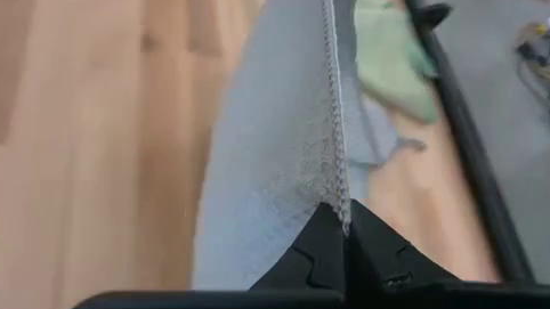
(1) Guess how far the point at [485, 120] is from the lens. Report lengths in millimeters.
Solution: 2058 mm
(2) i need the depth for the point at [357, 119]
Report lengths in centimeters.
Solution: 43.2 cm
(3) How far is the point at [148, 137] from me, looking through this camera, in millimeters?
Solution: 328 mm
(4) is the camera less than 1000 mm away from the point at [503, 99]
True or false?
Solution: false
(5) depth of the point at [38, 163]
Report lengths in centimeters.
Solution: 28.4 cm
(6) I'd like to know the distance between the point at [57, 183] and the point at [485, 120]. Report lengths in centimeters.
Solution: 225.4 cm
